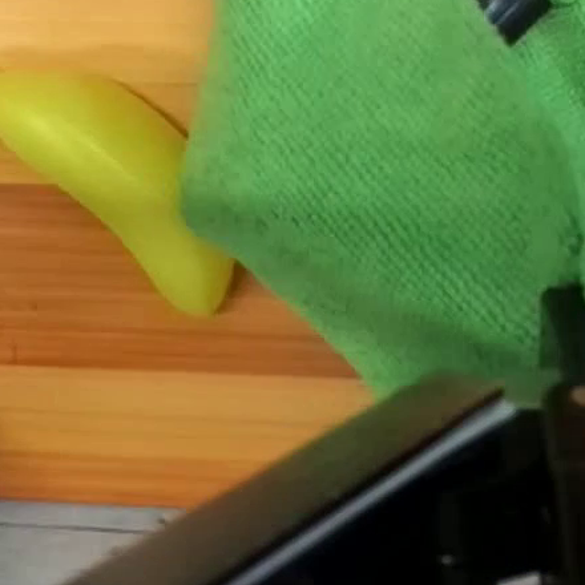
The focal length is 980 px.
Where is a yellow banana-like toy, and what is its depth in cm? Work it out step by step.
Pixel: (96, 168)
Edge pixels: (76, 199), (156, 105)
Size in the image = sqrt((156 - 76)^2 + (199 - 105)^2) = 123 px
Actual size ≈ 3.4 cm
Depth = focal length * actual size / size in the image = 980 * 3.4 / 123 = 27.1 cm
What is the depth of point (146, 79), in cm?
27.5
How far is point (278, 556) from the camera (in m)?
0.09
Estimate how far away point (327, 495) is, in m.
0.10
